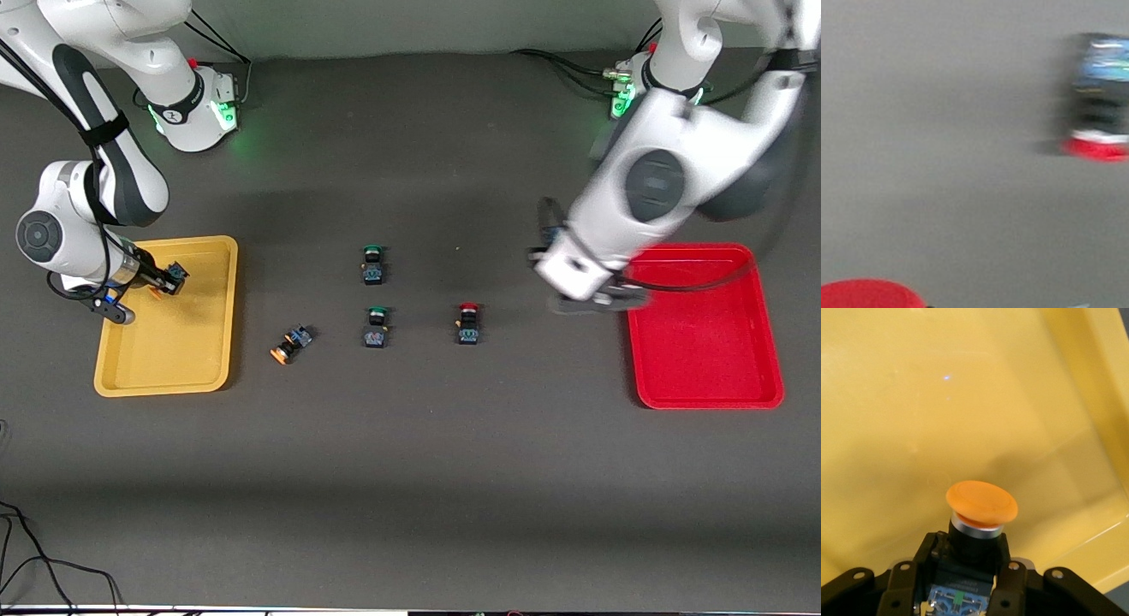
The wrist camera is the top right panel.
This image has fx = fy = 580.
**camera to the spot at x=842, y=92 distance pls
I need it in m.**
~0.365 m.

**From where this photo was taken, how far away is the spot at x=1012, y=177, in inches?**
~16.0 in.

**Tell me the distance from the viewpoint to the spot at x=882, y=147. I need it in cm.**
~38.3 cm.

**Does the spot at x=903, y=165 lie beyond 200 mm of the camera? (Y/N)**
Y.

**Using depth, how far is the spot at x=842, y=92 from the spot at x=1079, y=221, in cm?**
~19.2 cm.

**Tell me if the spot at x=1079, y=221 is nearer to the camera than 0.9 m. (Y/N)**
Y.

